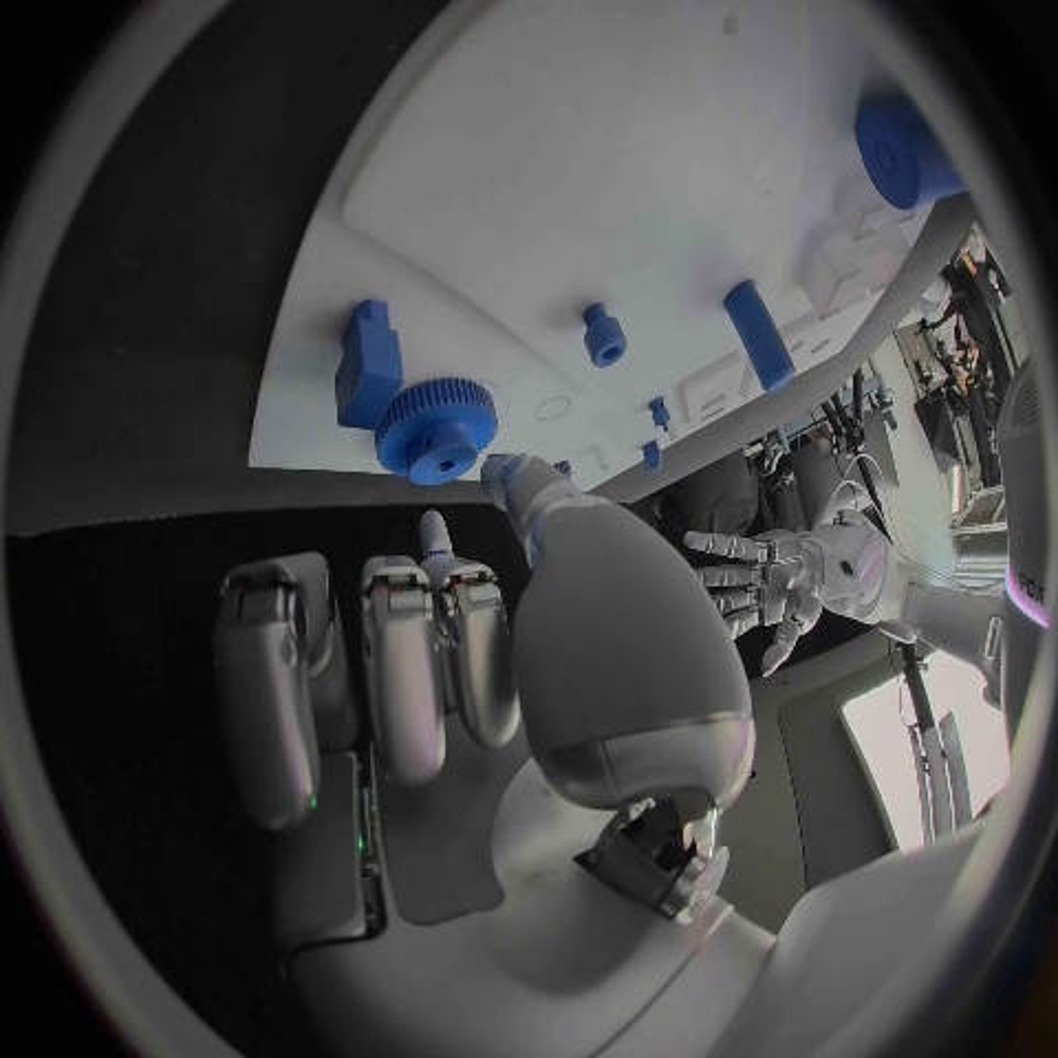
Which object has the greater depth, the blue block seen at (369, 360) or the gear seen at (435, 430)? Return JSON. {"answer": "gear"}
